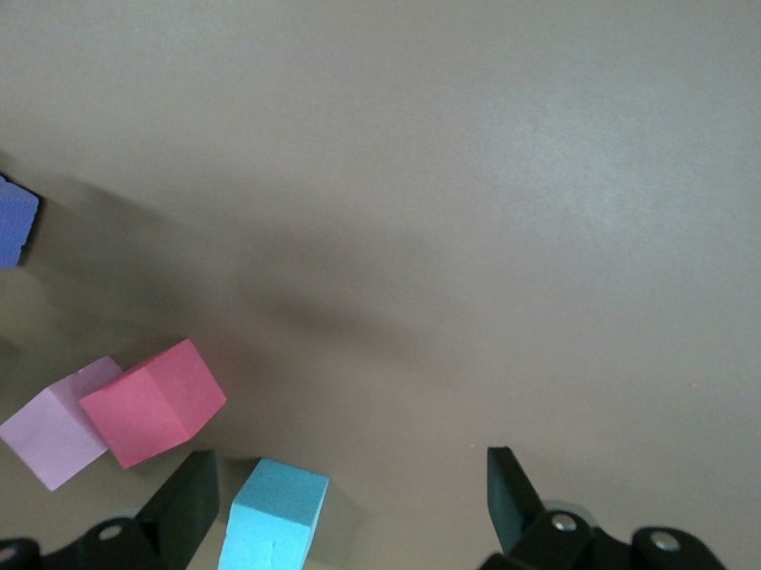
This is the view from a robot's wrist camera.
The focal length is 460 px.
[request] Would a small pan to the left move the pink block near (162, 400) closer to the edge of the picture?
[reply] No.
[request] If objects were handed over in order from the top of the image to the bottom, which of the sky-blue block near (276, 510) or the pink block near (162, 400) would be handed over first?
[reply] The pink block.
